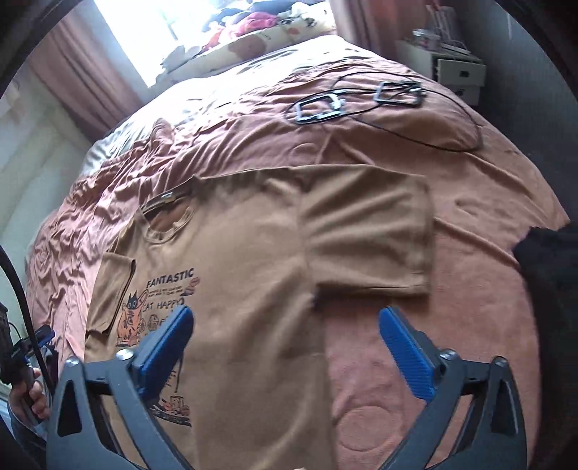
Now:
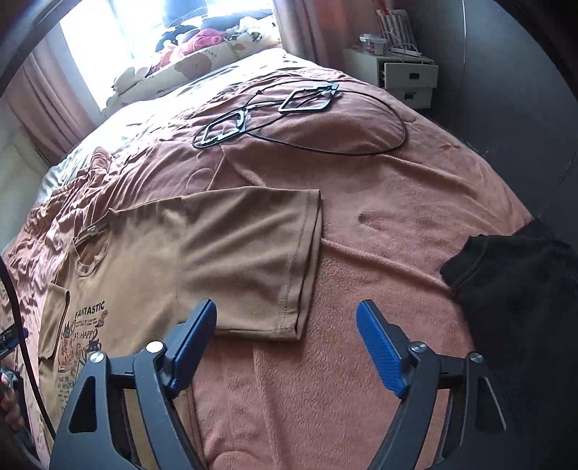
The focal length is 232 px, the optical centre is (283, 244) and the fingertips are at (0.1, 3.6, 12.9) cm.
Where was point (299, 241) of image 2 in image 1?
[416, 216]
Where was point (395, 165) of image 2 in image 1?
[475, 162]
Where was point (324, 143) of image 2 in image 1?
[422, 136]
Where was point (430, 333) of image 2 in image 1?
[508, 297]
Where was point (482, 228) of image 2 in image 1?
[536, 222]
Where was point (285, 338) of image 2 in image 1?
[418, 293]
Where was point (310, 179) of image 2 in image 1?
[411, 166]
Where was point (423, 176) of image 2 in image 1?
[496, 175]
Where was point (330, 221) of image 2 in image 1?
[434, 203]
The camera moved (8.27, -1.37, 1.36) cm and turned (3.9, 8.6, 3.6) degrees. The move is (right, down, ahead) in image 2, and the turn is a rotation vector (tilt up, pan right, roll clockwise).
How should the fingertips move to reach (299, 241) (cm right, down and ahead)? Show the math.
In image 1: (416, 216)
Lens distortion: too large to triangulate
Estimated depth ≈ 25.4 cm
Right of the camera = (x - centre x) · depth / focal length = (299 - 283) · 25.4 / 232 = 1.8 cm
Down from the camera = (y - centre y) · depth / focal length = (241 - 244) · 25.4 / 232 = -0.3 cm
From the fingertips = (right, down, depth) - fingertips = (1.8, -0.3, 25.4) - (0.1, 3.6, 12.9) = (1.7, -3.9, 12.5) cm
Would closing now pinch that exact spot? no
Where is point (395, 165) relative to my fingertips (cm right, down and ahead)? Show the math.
In image 1: (475, 162)
Lens distortion: too large to triangulate
Estimated depth ≈ 27.9 cm
Right of the camera ≈ 15.3 cm
Down from the camera ≈ -11.0 cm
From the fingertips = (right, down, depth) - fingertips = (15.3, -11.0, 27.9) - (0.1, 3.6, 12.9) = (15.2, -14.6, 15.0) cm
Would closing now pinch that exact spot? no
